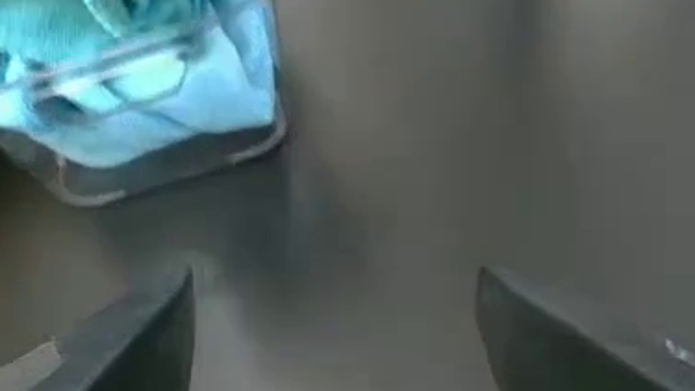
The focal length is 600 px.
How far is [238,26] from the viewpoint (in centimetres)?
28.4

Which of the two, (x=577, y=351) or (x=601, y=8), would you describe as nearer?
(x=577, y=351)

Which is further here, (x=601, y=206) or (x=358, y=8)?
(x=358, y=8)

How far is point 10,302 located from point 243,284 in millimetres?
128

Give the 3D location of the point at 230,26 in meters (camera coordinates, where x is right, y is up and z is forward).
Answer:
(-0.056, 0.080, 0.282)

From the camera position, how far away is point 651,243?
0.281 metres

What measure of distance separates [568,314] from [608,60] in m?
0.297

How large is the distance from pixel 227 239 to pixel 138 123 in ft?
0.252

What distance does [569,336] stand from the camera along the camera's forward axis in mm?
79

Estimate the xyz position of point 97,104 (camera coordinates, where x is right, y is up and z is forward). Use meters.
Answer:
(-0.123, 0.045, 0.284)

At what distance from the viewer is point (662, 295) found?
0.266 metres

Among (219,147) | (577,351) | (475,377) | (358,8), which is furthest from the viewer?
(358,8)

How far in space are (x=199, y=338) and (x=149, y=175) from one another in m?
0.108

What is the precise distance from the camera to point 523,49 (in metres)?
0.358

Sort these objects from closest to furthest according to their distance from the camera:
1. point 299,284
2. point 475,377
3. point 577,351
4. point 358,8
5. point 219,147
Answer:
1. point 577,351
2. point 475,377
3. point 299,284
4. point 219,147
5. point 358,8

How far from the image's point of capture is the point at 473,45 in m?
0.365

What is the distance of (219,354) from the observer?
0.890 ft

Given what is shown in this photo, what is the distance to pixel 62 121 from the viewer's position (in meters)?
0.287

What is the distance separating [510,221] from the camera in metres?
0.295

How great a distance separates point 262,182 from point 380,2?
15.6 cm

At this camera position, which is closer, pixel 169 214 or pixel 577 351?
pixel 577 351

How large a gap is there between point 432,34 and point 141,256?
217mm

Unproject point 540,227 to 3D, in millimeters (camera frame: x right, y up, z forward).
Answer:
(89, -15, 291)
